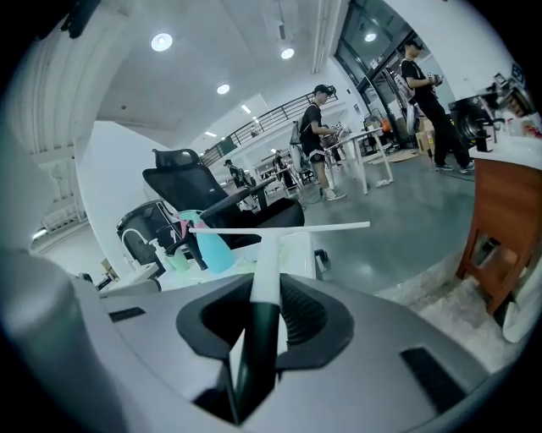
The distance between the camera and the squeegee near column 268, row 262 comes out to eleven centimetres.
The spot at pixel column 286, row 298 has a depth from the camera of nine centimetres.
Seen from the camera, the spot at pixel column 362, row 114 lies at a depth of three hundred thirty-three centimetres.
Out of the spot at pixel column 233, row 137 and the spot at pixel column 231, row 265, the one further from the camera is the spot at pixel column 233, row 137.
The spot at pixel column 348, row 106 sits three hundred sixty-six centimetres from the camera.
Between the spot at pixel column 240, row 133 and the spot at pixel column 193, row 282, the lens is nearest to the spot at pixel column 193, row 282.
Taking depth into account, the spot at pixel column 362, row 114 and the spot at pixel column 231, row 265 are five hundred ninety-one centimetres apart.
